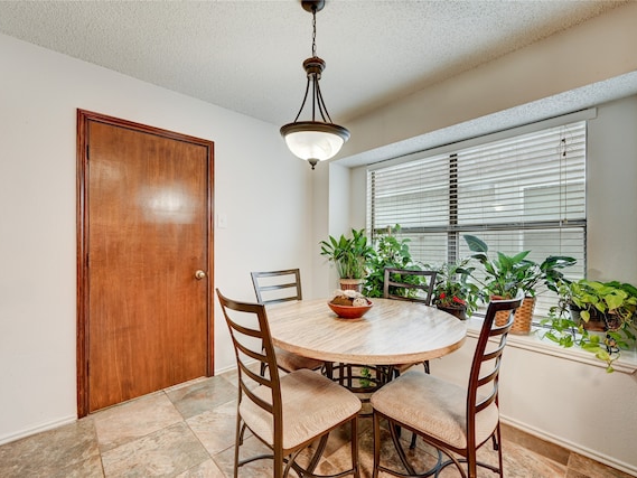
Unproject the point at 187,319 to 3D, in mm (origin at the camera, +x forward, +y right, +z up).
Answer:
(2643, -1129, -694)

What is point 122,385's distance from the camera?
7.49 ft

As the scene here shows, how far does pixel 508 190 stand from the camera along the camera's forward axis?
2463 mm

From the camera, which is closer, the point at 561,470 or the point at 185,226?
the point at 561,470

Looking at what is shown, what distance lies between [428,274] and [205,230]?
1906 millimetres

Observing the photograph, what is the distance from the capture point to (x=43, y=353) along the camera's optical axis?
6.50ft

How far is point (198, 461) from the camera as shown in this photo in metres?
1.70

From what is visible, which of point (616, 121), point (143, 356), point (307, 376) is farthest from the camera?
point (143, 356)

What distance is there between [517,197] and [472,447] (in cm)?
192

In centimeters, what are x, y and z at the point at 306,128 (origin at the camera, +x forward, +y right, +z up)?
(162, -7, 58)

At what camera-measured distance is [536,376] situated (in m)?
1.94

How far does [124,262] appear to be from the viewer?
2313 mm

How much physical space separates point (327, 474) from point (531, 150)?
2569mm

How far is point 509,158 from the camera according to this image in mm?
2455

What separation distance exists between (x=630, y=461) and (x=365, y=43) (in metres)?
2.77

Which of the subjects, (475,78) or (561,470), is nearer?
(561,470)

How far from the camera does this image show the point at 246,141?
3.05 m

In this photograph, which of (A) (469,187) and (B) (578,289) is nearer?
(B) (578,289)

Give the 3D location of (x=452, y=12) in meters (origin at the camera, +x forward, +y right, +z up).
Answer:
(1.72, 0.75, 1.26)

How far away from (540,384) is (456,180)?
1679 millimetres

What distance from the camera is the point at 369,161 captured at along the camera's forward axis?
11.2ft

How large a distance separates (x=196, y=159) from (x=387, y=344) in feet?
7.34

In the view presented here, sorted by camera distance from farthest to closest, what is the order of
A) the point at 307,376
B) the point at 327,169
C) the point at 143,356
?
the point at 327,169
the point at 143,356
the point at 307,376
